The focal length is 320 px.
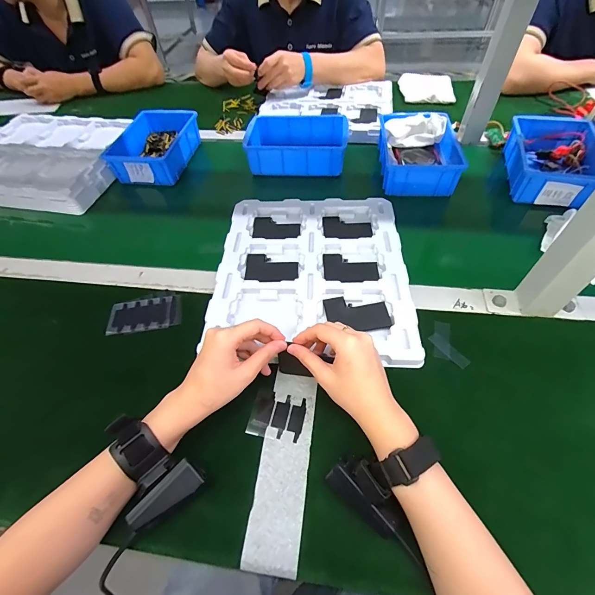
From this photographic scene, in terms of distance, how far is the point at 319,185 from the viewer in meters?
0.692

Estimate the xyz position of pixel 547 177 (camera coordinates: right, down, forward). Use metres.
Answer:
(0.396, -0.191, 0.507)

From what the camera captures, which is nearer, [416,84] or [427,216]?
[427,216]

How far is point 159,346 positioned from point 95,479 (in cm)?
17.9

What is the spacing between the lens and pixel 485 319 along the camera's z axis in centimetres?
41.8

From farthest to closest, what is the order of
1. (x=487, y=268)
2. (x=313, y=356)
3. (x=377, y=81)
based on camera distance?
1. (x=487, y=268)
2. (x=377, y=81)
3. (x=313, y=356)

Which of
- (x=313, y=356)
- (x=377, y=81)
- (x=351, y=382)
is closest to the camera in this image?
(x=351, y=382)

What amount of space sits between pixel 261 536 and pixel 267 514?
0.018 meters

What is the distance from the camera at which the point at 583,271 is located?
1.136 ft

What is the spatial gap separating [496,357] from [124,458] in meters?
0.409

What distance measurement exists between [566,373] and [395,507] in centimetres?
26.6

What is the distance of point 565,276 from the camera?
1.163 feet

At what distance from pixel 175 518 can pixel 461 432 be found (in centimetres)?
29.9

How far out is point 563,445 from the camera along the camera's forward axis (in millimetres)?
319

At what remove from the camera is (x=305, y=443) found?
33.9cm

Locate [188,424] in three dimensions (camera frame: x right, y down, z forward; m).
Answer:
(-0.105, 0.123, 0.310)

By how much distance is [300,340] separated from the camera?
0.342 metres

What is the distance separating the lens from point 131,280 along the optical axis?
1.622 ft

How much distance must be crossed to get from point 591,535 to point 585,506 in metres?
0.022

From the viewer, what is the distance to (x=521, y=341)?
0.396m

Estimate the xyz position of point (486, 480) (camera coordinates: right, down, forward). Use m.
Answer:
(0.182, 0.176, 0.307)

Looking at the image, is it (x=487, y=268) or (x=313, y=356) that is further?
(x=487, y=268)

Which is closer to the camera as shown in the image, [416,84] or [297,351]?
[297,351]
